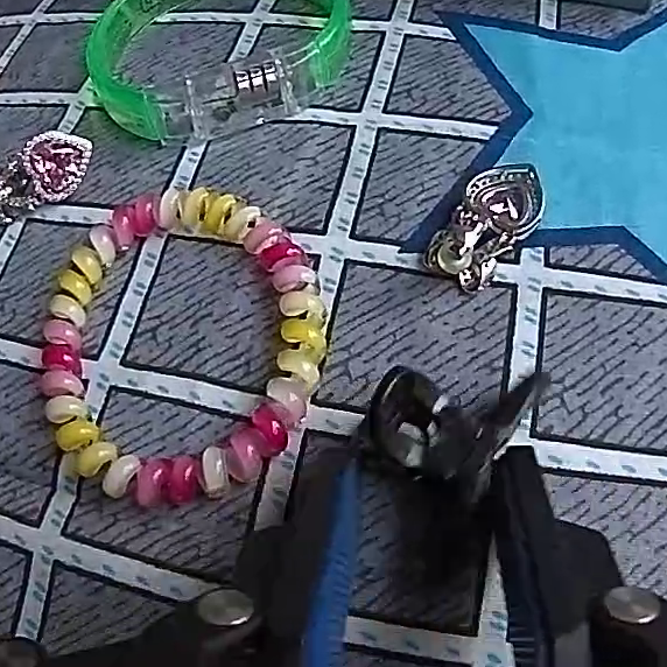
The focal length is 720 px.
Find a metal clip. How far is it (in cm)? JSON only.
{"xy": [501, 208], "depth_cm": 15.7}
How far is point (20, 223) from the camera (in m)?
0.163
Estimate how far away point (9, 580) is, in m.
0.117
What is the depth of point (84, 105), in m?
0.184
